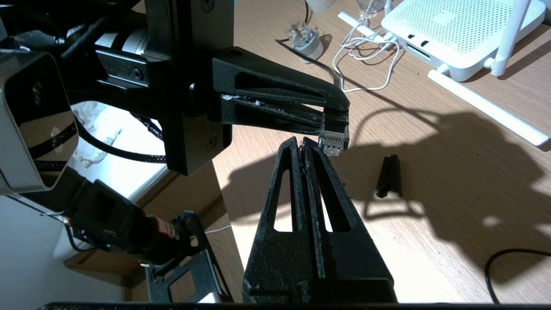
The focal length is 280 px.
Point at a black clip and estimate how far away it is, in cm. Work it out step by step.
Position in the image: (389, 175)
Edges: (385, 157), (388, 192)
Apparent span = √((388 - 385)² + (192 - 157)²) = 35 px
Actual span ≈ 4.9 cm
Depth = focal length · actual span / apparent span = 280 · 4.9 / 35 = 39.2 cm
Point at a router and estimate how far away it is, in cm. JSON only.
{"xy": [460, 39], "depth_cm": 35.3}
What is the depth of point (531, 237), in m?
0.26
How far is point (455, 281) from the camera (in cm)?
28.0
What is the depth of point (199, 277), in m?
0.52
